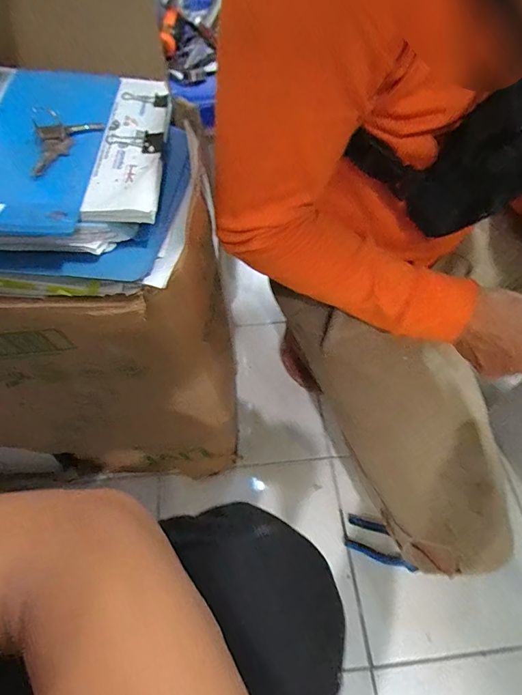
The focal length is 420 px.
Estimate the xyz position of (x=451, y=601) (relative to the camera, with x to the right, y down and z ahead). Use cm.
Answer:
(28.5, 38.0, 62.1)

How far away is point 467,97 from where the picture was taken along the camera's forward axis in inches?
14.62

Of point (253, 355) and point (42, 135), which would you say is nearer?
point (42, 135)

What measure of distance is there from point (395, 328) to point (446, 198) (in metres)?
0.137

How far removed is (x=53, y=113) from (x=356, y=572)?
69.9 cm

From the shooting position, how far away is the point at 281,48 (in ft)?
0.943

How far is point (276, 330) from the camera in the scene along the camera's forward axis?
0.903 meters

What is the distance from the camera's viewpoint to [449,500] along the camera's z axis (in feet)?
1.563

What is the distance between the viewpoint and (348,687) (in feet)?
1.846

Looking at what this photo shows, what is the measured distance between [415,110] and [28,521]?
419mm

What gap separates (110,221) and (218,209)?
136 millimetres

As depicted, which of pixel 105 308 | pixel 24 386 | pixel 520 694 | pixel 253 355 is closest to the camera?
pixel 105 308

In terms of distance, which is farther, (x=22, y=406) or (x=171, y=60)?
(x=171, y=60)

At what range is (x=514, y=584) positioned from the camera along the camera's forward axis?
2.069 feet

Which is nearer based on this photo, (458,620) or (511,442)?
(458,620)

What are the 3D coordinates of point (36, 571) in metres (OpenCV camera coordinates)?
(-0.107, 0.107, 0.197)

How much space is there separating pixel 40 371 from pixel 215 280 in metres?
0.210

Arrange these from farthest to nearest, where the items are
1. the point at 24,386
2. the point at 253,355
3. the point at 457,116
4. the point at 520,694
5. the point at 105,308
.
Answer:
the point at 253,355
the point at 520,694
the point at 24,386
the point at 457,116
the point at 105,308

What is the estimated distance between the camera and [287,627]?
0.242 meters

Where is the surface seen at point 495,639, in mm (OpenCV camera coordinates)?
(334, 416, 592)

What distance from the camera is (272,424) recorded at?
77.1cm

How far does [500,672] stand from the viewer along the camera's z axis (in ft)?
1.883

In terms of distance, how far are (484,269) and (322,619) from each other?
0.498 m
